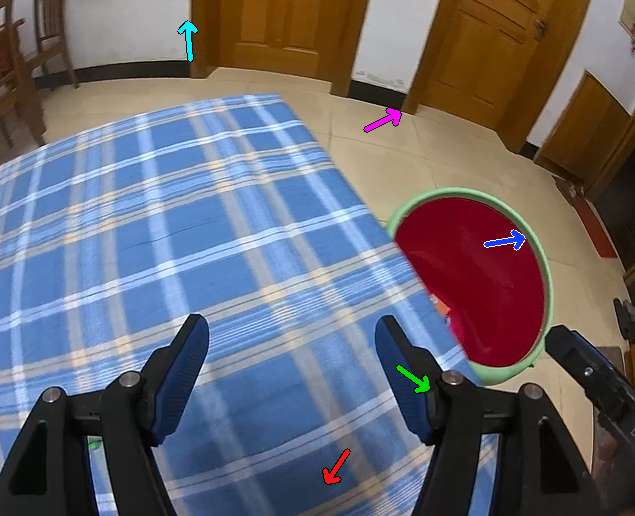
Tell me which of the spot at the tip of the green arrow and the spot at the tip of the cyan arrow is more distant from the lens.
the spot at the tip of the cyan arrow
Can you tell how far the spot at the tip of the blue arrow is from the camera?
337 mm
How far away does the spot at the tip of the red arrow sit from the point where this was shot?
144 mm
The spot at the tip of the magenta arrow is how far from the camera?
1608 mm
